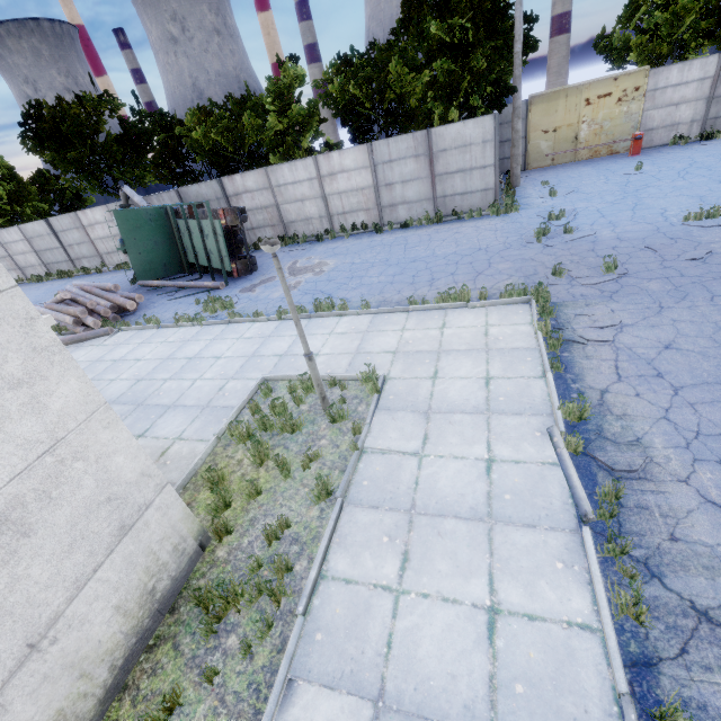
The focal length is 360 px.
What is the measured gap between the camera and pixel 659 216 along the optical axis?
1179cm

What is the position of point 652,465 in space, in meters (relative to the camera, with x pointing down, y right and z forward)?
(1.38, 3.84, 4.74)

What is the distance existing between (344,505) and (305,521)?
1.91 feet

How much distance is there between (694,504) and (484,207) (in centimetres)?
1548

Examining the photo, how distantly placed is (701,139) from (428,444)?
25502 mm

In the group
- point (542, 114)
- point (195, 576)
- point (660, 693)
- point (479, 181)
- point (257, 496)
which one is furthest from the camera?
point (542, 114)

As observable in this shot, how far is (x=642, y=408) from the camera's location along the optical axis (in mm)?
5543

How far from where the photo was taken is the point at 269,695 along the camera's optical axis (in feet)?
11.8

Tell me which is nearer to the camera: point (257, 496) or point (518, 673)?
point (518, 673)

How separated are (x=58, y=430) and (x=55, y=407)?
225 millimetres

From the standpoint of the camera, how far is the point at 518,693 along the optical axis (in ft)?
10.6

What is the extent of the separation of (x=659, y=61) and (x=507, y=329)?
2997 cm

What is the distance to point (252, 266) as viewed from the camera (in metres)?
16.0

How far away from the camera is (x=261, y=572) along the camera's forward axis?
15.3 feet

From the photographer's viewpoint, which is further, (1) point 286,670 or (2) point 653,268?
(2) point 653,268

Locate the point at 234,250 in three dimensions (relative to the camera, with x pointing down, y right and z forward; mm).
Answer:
(-4637, -5303, 15219)

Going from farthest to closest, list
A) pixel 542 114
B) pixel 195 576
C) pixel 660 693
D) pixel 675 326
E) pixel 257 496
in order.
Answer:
pixel 542 114
pixel 675 326
pixel 257 496
pixel 195 576
pixel 660 693

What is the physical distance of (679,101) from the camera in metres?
19.2

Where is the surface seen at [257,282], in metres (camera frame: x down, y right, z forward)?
(-3.28, -4.31, 15.09)

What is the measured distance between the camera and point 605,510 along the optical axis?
4191mm

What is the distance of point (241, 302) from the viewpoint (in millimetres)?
13406

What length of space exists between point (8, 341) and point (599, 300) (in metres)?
10.1

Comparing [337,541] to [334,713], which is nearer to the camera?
[334,713]
